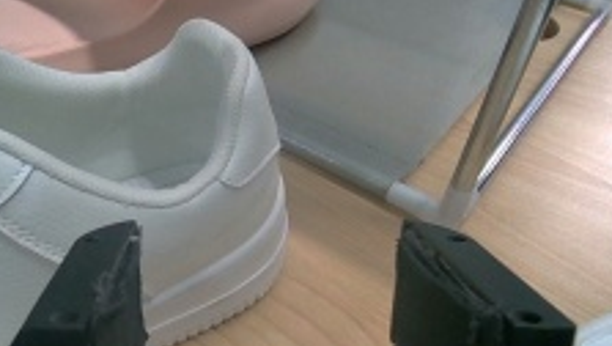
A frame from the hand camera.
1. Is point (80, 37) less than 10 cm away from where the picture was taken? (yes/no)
no
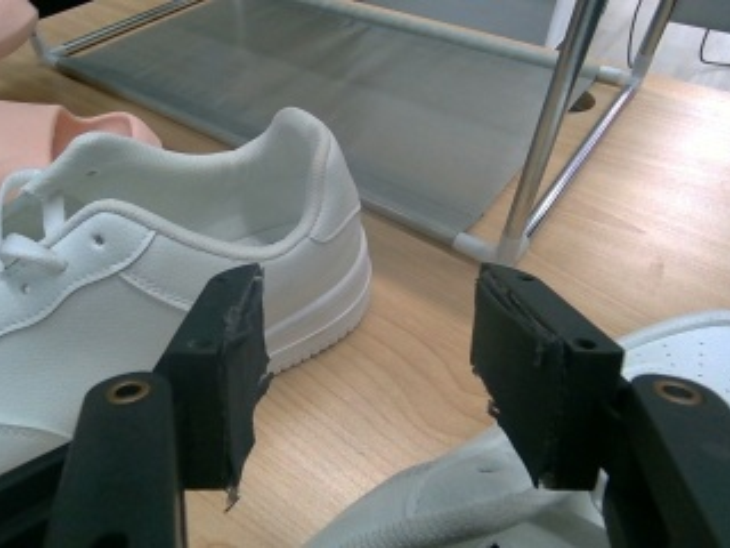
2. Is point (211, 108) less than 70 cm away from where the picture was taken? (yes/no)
yes
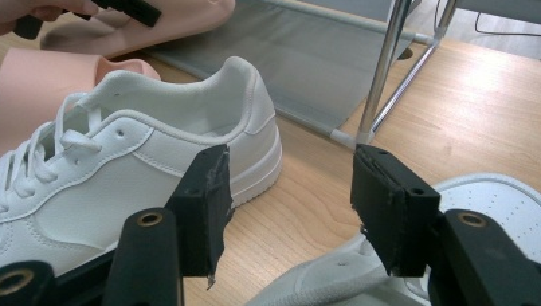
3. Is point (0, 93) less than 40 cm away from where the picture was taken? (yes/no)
yes
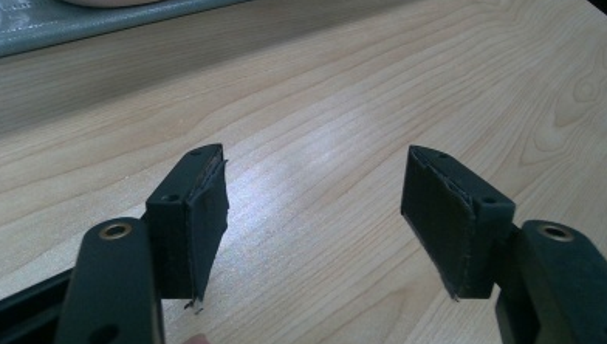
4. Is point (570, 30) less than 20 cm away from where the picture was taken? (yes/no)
no
